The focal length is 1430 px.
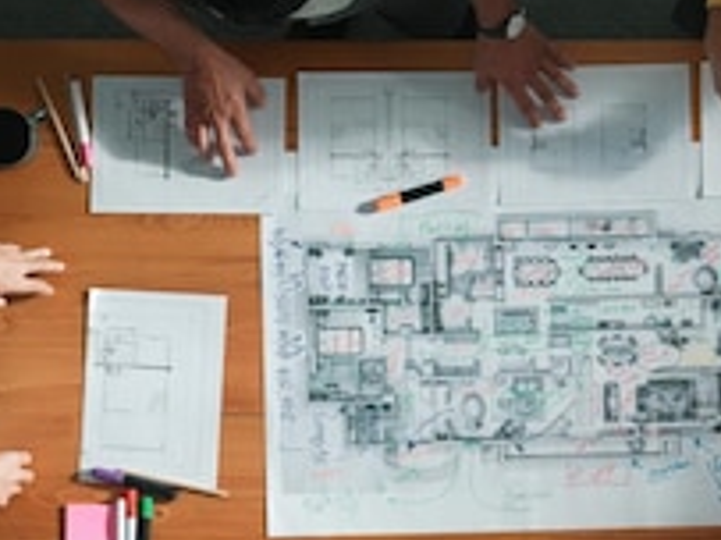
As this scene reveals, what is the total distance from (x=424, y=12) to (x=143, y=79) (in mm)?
450

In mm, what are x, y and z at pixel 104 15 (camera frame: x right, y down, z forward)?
(-456, -461, 2765)

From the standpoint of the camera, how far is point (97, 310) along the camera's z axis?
201 centimetres

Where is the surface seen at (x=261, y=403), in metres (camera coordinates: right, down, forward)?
(-0.13, 0.18, 1.97)

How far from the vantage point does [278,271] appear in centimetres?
199

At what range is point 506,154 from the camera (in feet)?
6.46

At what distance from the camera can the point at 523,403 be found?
1.93 meters

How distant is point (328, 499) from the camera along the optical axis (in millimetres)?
1948

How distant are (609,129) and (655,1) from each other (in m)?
0.76

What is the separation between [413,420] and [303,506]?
19cm

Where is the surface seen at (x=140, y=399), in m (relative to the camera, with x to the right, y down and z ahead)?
(-0.29, 0.18, 1.99)

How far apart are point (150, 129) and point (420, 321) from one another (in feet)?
1.47

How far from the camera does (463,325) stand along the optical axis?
1956mm

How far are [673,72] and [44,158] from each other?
33.9 inches

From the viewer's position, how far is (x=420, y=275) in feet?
6.45

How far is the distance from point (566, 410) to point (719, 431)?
21 cm

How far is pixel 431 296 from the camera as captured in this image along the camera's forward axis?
196 cm

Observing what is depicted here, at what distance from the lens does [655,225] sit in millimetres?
1927
